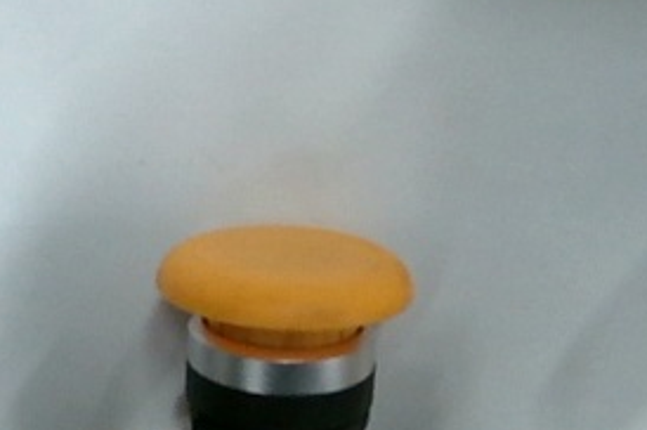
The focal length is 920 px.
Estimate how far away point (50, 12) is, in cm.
15.7
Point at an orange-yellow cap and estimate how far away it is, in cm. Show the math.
Pixel: (270, 284)
Opposite edges: (159, 287), (412, 287)
Apparent span = 412 − 159 = 253 px
Physical span ≈ 4.2 cm
Depth = focal length × physical span ÷ apparent span = 920 × 4.2 ÷ 253 = 15.3 cm
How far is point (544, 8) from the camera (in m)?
0.161
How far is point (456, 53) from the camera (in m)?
0.161
